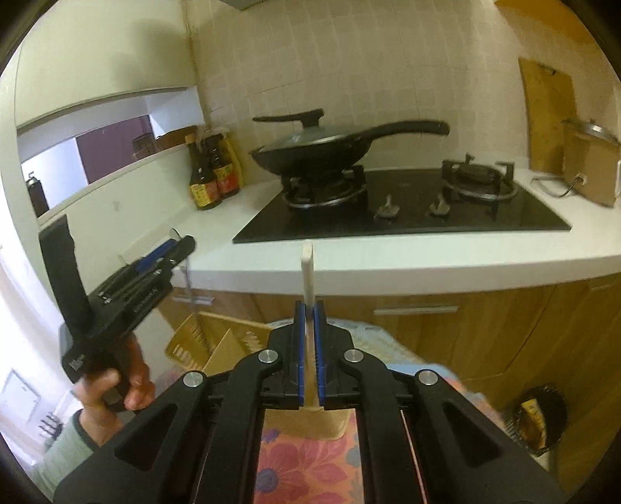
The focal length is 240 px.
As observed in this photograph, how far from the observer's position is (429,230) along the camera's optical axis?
1.200 feet

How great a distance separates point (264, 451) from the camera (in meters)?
0.225

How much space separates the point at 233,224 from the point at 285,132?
457 mm

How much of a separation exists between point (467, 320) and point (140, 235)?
2.762 ft

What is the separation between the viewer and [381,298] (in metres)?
0.367

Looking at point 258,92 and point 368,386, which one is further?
point 258,92

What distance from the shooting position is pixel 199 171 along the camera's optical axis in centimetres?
72.5

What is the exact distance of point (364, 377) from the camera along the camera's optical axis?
0.221 feet

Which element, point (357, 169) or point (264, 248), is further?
point (357, 169)

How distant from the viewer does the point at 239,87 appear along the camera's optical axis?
0.740 m

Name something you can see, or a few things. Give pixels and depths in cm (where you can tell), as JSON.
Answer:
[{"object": "holder", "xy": [210, 341], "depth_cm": 26.3}, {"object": "dark basket", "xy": [538, 419]}, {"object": "pale flat stick", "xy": [307, 271]}, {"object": "floral cloth", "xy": [303, 465]}]

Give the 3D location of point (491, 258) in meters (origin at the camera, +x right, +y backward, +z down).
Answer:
(0.269, -0.277, 0.008)

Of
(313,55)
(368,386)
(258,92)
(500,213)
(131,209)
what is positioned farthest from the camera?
(258,92)

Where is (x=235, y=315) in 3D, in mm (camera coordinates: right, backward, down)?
(-163, -502, 139)

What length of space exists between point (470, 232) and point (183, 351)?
45.7cm

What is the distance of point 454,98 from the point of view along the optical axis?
0.580m

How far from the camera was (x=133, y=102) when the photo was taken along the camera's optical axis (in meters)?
0.575

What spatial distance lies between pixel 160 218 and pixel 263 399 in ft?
2.528
